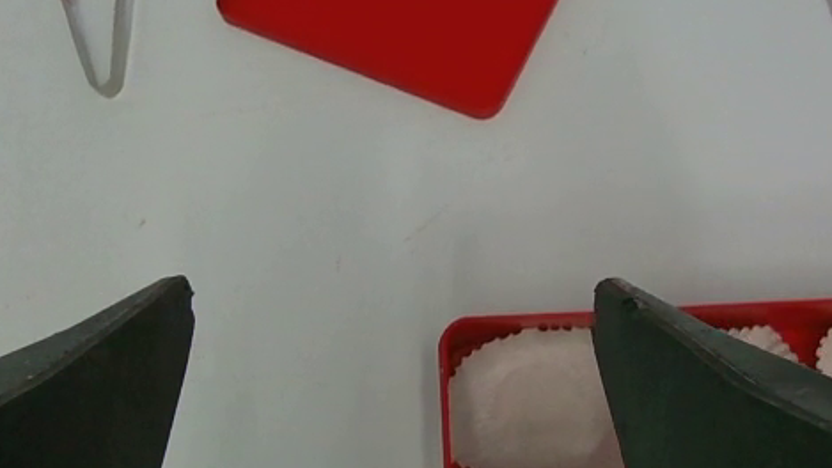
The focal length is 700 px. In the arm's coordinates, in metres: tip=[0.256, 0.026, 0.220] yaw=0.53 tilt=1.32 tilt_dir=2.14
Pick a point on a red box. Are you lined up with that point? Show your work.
Red box: pixel (802, 323)
Going straight down, the gripper lands at: (443, 414)
Offset right in the image: about 0.169 m
Offset up in the image: about 0.040 m
Image right, in the arm's axes = (cos(yaw), sin(yaw)) = (cos(0.53), sin(0.53)) = (0.863, 0.506)
Image up, in the arm's axes = (-sin(yaw), cos(yaw)) = (-0.506, 0.863)
Move = offset right * image right + offset up * image up = 0.169 * (0.863, 0.506) + 0.040 * (-0.506, 0.863) = (0.126, 0.120) m
Goal = tip + move = (0.256, 0.026) + (0.126, 0.120) = (0.382, 0.146) m
Distance to move = sqrt(0.126^2 + 0.120^2) = 0.174 m
Lined up (within 0.02 m)? 0.174 >= 0.02, so no
